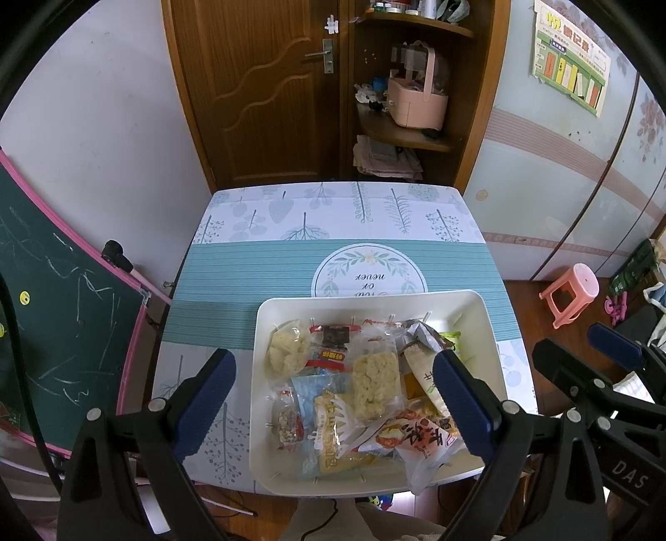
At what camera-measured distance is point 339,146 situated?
1.292m

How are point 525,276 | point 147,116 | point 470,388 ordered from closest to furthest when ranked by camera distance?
point 470,388, point 147,116, point 525,276

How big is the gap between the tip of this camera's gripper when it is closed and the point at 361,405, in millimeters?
188

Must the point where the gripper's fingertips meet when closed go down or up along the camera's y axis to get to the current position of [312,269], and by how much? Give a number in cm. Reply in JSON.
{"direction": "up", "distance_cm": 5.8}

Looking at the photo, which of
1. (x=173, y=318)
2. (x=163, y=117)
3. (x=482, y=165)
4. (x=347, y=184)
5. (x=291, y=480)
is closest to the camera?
(x=291, y=480)

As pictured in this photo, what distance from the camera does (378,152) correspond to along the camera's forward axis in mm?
1046

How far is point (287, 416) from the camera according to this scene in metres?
0.300

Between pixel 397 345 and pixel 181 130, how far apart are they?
4.783 feet

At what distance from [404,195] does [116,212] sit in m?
1.037

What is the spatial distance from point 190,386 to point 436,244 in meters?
0.515

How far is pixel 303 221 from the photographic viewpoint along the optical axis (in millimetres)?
538

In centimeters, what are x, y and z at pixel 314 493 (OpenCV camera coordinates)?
(-1.8, 23.1, 20.9)

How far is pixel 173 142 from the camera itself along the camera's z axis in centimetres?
100.0

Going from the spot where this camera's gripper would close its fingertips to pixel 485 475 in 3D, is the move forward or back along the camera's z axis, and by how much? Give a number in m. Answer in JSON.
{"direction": "back", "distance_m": 0.087}

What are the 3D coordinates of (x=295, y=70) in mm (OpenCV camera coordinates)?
(-171, -1017, 909)

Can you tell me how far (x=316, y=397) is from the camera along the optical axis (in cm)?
29.5

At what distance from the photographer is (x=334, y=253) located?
0.487 meters

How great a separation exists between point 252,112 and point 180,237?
0.782 m

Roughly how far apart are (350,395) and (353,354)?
53 millimetres

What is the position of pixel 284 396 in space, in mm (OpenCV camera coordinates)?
(-66, 160, 328)

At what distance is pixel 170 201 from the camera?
3.564ft

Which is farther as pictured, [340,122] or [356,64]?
[340,122]

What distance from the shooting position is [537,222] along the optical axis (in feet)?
2.789

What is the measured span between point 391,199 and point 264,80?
3.281 ft

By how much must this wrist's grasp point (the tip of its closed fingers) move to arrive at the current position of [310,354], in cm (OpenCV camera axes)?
(-2.8, 6.2, 20.1)

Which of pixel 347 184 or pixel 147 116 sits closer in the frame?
pixel 347 184

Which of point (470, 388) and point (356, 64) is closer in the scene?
point (470, 388)
